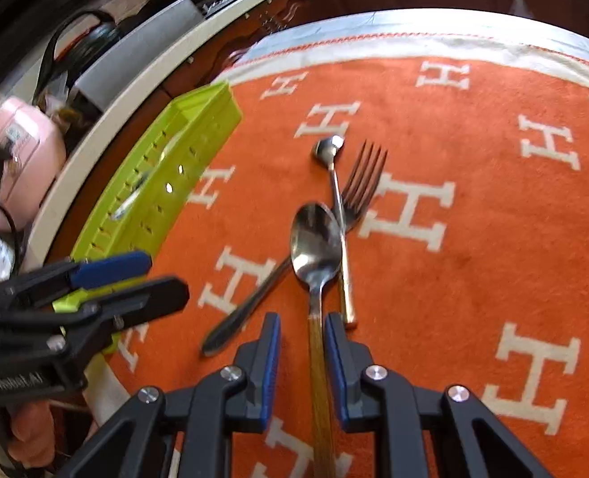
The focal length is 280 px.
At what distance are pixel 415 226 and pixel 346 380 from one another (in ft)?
0.298

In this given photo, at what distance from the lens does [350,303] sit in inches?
4.96

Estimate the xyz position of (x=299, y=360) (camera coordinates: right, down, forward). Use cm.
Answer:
(0.2, 6.0, 12.6)

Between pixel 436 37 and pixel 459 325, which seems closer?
pixel 459 325

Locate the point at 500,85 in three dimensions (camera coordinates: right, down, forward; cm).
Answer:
(16.7, -12.9, 15.0)

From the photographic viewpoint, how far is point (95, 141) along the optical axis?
12.86 inches

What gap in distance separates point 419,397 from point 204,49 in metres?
0.650

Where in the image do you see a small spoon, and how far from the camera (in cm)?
(328,150), 18.2 cm

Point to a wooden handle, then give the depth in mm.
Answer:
[322, 403], 97 mm

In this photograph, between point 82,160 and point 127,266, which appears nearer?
point 127,266

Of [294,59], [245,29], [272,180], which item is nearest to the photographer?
[272,180]

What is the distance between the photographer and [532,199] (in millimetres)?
107

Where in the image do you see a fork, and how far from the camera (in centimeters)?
(347,209), 15.5 centimeters

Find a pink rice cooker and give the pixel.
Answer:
(27, 151)

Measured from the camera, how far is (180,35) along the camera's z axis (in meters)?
0.445

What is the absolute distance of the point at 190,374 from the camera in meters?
0.149

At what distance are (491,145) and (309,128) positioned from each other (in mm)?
140

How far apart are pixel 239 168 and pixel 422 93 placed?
166 mm

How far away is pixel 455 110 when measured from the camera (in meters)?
0.158

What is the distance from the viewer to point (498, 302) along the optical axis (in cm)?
9.6

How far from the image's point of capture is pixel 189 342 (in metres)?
0.162
